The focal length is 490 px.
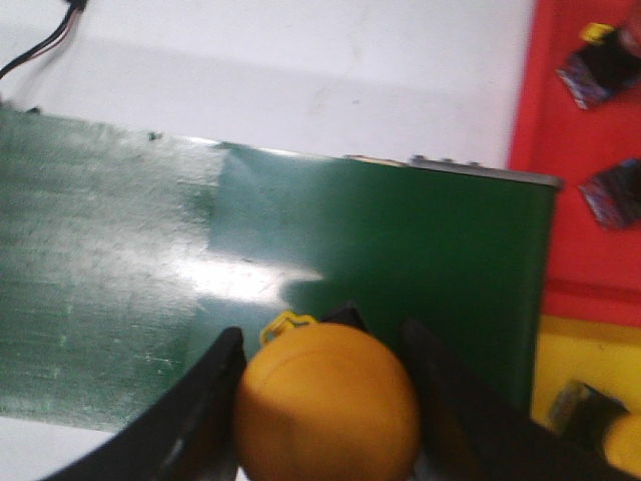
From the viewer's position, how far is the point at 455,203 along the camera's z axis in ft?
0.807

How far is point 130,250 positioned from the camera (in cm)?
24.5

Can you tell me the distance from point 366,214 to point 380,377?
0.159 m

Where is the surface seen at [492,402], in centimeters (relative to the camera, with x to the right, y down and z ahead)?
(2.8, 2.7, 7.8)

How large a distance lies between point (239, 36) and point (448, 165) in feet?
0.568

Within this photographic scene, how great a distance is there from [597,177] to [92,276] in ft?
0.933

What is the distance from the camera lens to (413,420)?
0.090 metres

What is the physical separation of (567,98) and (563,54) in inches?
1.17

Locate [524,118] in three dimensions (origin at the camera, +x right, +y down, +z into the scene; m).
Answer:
(0.121, -0.065, 0.291)

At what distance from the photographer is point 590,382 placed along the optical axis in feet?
0.984

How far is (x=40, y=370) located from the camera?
23.9 cm

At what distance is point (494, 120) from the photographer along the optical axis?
0.323m

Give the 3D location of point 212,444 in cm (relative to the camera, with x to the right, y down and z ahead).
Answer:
(-1.7, 3.4, 7.9)

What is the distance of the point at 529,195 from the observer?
0.246 meters

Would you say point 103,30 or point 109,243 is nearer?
point 109,243

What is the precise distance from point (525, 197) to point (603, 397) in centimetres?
12.3

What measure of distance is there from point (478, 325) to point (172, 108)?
230mm

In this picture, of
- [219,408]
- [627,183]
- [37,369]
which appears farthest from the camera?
[627,183]

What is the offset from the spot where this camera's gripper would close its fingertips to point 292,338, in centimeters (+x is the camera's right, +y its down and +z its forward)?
(-0.8, -1.0, -1.8)

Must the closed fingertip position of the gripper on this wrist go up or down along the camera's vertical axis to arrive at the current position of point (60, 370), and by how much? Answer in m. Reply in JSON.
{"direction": "down", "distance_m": 0.036}

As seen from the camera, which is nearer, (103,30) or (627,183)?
(627,183)

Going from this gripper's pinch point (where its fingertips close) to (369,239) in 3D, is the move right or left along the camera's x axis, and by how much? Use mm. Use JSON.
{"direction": "right", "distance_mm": 23}

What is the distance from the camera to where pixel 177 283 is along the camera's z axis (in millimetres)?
244

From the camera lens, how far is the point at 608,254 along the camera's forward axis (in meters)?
0.308

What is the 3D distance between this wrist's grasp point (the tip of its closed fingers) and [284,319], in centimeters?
12.4

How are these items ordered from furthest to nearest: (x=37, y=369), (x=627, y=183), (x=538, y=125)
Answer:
(x=538, y=125) > (x=627, y=183) > (x=37, y=369)

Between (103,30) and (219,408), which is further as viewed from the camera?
(103,30)
